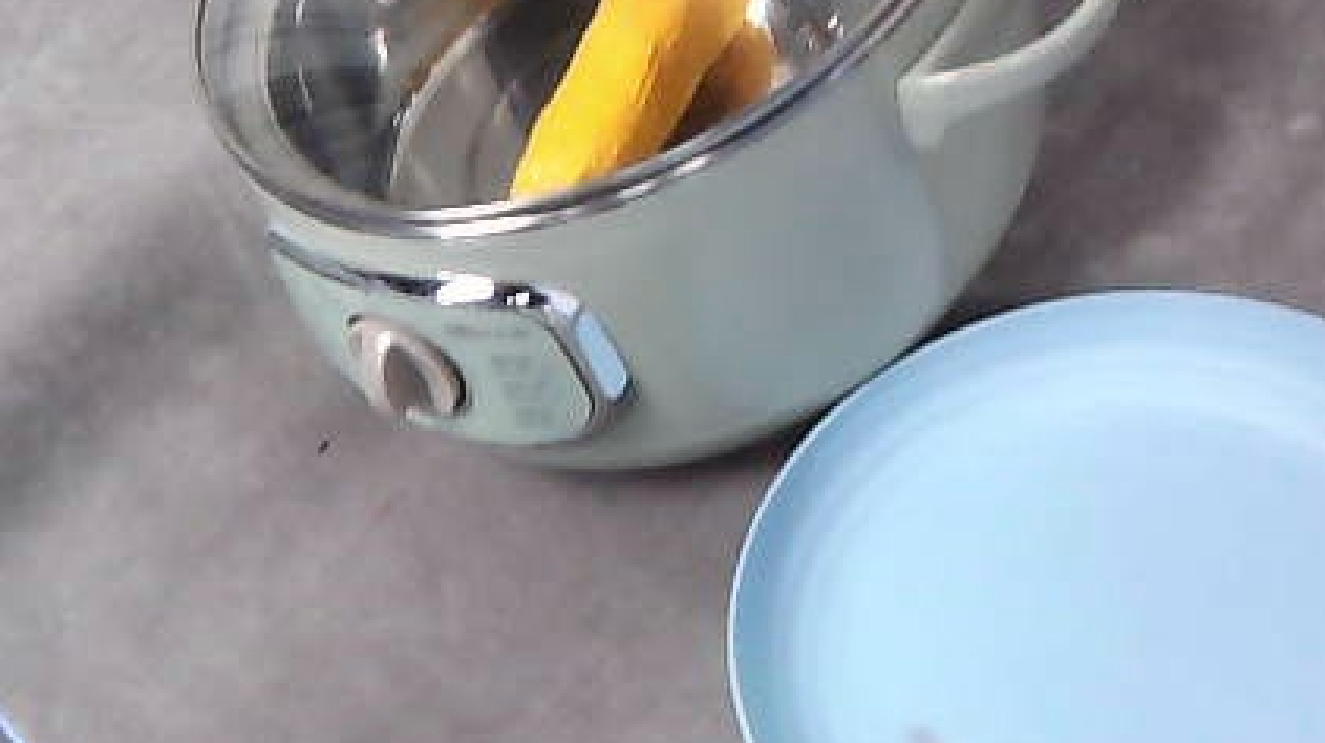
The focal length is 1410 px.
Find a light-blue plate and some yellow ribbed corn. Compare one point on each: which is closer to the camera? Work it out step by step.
Light-blue plate: at (1115, 546), depth ~ 39.2 cm
Yellow ribbed corn: at (675, 4), depth ~ 44.4 cm
Comparison: 39.2 < 44.4
Closer to the camera: light-blue plate
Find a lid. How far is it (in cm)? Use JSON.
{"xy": [388, 29], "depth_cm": 49.4}
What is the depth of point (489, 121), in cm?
50.9
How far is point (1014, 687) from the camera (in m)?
0.383
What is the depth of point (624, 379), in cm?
39.9
